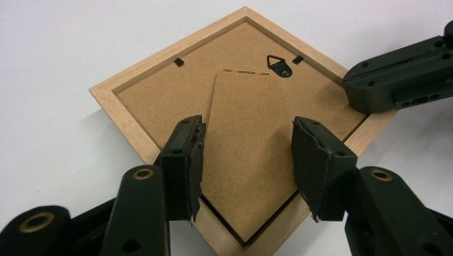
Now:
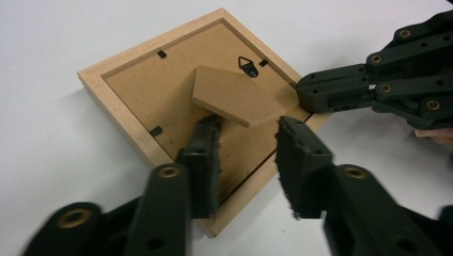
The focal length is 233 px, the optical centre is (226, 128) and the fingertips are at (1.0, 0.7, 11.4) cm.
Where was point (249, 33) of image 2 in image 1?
[277, 27]
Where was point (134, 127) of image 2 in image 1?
[143, 144]
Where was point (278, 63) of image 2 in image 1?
[316, 58]
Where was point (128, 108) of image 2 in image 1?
[139, 123]
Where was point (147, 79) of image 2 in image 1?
[162, 90]
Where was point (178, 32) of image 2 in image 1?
[197, 37]
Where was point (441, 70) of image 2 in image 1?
out of view
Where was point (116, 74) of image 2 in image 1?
[129, 87]
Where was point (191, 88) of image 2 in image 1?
[211, 95]
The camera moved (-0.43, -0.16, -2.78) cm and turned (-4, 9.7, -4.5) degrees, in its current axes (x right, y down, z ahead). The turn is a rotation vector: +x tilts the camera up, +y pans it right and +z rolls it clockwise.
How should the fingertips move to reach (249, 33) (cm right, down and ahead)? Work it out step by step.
In image 1: (277, 27)
Lens distortion: small
Without the rotation = (277, 27) rotated by (4, -9.7, 4.5) degrees = (246, 13)
Shift in y = 13 - 33 = -20 px
Pixels from centre = 13 - 128 = -115 px
Depth = (focal length · move down - pixels from centre · move ahead) / shift = (233 · (-0.16) - (-115) · (-2.78)) / (-20) = (-37.28 - 319.7) / (-20) = -356.98 / (-20) = 17.8 cm
Right of the camera = (x - centre x) · depth / focal length = (249 - 226) · 17.8 / 233 = 1.8 cm
Down from the camera = (y - centre y) · depth / focal length = (33 - 128) · 17.8 / 233 = -7.3 cm
From the fingertips = (right, down, depth) - fingertips = (1.8, -7.3, 17.8) - (1.0, 0.7, 11.4) = (0.8, -8.0, 6.4) cm
If I closed now, would that point be between the fingertips? no
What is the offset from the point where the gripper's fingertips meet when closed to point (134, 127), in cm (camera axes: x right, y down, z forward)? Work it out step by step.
In image 1: (143, 144)
Lens distortion: small
Without the rotation = (143, 144) rotated by (4, -9.7, 4.5) degrees = (95, 120)
Shift in x = 95 - 134 = -39 px
Pixels from centre = 95 - 226 = -131 px
Depth = (focal length · move right - pixels from centre · move ahead) / shift = (233 · (-0.43) - (-131) · (-2.78)) / (-39) = (-100.19 - 364.18) / (-39) = -464.37 / (-39) = 11.9 cm
Right of the camera = (x - centre x) · depth / focal length = (134 - 226) · 11.9 / 233 = -4.7 cm
Down from the camera = (y - centre y) · depth / focal length = (127 - 128) · 11.9 / 233 = -0.1 cm
From the fingertips = (right, down, depth) - fingertips = (-4.7, -0.1, 11.9) - (1.0, 0.7, 11.4) = (-5.7, -0.8, 0.5) cm
If I closed now, would that point be between the fingertips? no
